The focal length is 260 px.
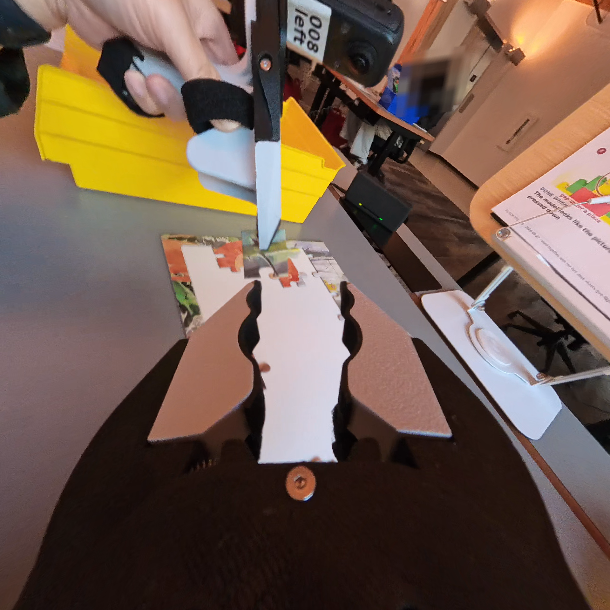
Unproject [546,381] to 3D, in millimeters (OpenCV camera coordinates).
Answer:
(344, 109, 364)

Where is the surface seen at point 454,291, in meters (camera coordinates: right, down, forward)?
(0.276, -0.025, 0.472)

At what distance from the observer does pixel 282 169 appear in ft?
0.997

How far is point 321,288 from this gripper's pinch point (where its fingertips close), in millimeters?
165

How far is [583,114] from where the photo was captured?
0.280 meters

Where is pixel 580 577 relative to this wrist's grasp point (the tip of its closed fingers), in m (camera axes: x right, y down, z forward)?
(0.244, 0.253, 0.072)

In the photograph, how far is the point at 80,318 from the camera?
183mm

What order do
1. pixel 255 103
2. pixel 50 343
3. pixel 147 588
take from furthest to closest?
pixel 50 343
pixel 255 103
pixel 147 588

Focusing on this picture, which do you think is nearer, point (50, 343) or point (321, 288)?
point (50, 343)

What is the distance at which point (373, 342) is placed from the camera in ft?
0.298

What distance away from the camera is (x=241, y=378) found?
7.7 centimetres

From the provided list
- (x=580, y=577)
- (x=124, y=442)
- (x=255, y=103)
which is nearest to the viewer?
(x=124, y=442)

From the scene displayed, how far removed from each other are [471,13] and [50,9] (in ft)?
23.278

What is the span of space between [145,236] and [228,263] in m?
0.081

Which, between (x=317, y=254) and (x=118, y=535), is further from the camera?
(x=317, y=254)

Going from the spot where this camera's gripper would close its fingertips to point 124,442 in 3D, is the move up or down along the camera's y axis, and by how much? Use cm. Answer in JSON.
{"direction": "down", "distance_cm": 4.6}

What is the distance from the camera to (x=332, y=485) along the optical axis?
50 mm

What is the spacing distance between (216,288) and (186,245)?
61mm

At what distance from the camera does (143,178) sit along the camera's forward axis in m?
0.261

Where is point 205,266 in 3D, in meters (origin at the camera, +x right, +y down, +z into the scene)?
(-0.101, -0.039, 0.261)

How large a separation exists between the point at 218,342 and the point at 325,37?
225 millimetres

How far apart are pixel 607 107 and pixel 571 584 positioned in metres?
0.435

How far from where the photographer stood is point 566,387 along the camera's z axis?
198.0cm

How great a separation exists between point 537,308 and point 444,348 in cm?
344.5

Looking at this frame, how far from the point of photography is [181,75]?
150mm

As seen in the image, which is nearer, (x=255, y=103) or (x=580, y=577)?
(x=255, y=103)

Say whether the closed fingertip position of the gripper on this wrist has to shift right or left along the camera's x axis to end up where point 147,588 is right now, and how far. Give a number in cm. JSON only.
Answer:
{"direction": "left", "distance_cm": 2.2}
